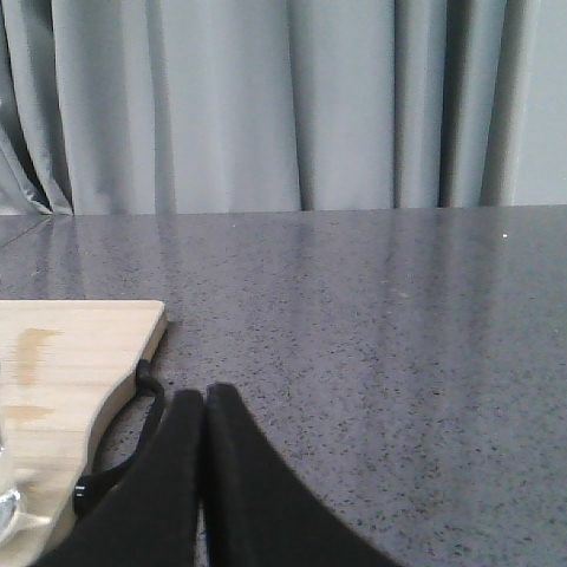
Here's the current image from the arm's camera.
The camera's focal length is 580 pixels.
The arm brings its fingertips to the black handle at 99,483 by translating the gripper 46 mm to the left, 98 mm down and 99 mm forward.
